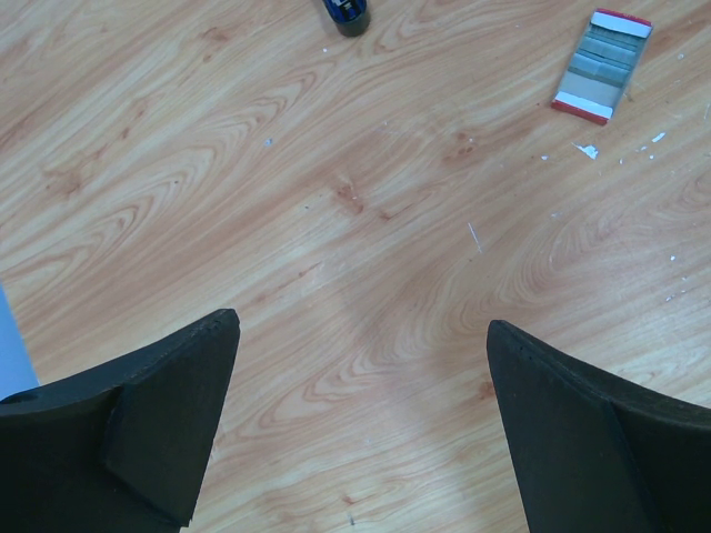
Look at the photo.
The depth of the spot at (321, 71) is 33.4 centimetres.
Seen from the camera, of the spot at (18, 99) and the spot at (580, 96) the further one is the spot at (18, 99).
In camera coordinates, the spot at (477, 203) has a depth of 30.3 centimetres.
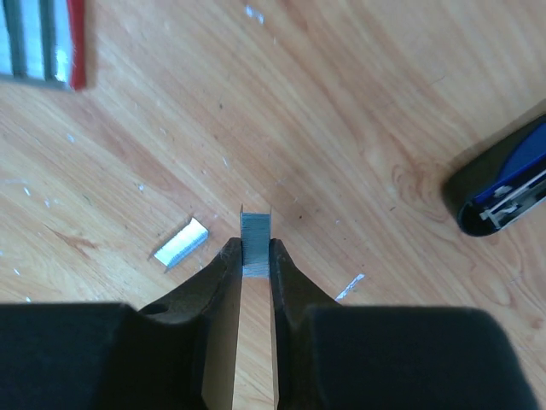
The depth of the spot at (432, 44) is 14.5 centimetres.
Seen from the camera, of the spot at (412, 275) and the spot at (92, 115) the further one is the spot at (412, 275).
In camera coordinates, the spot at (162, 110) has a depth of 15.4 centimetres.
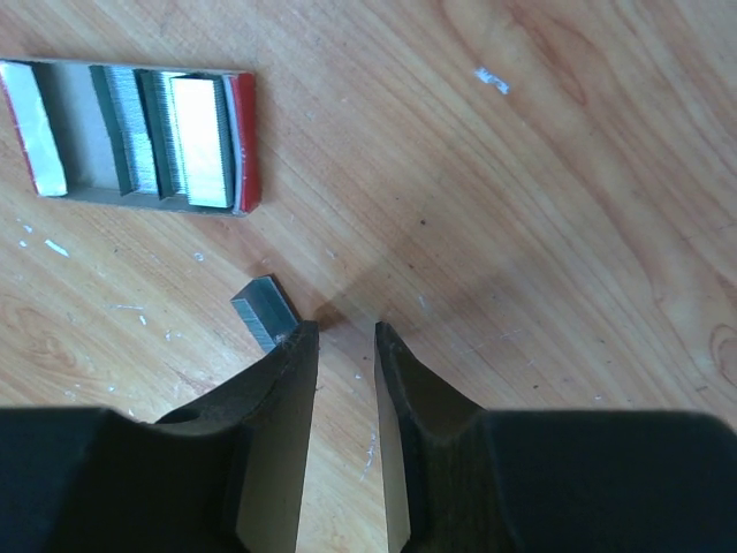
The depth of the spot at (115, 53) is 12.0 centimetres.
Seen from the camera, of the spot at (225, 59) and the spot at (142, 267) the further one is the spot at (142, 267).
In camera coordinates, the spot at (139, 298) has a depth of 16.1 centimetres.
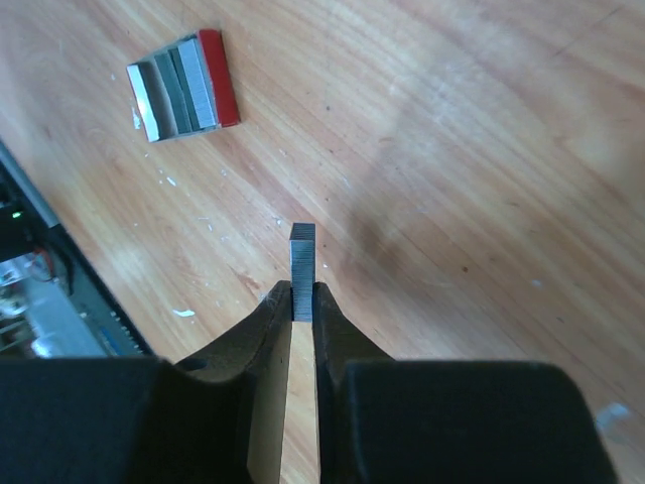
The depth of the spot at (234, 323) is 24.1 centimetres.
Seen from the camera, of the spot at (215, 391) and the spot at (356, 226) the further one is the spot at (356, 226).
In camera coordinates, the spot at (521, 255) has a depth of 11.1 centimetres.
